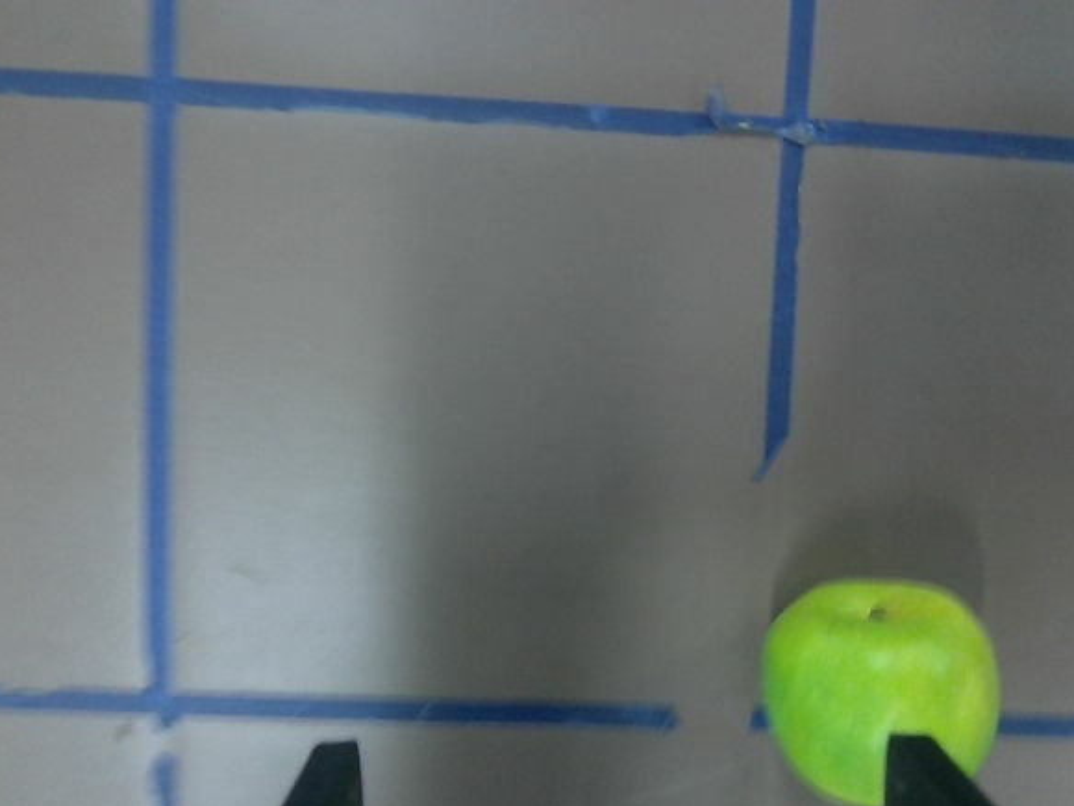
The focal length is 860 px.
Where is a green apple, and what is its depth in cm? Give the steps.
Location: (869, 658)
Edges: (763, 694), (999, 694)
Span in the image = 999 − 763 = 236 px
Real span ≈ 8.0 cm
Distance from the camera = focal length × real span ÷ span in the image = 860 × 8.0 ÷ 236 = 29.2 cm
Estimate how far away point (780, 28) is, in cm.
33.6
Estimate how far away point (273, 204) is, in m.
0.333
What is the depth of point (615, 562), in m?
0.346
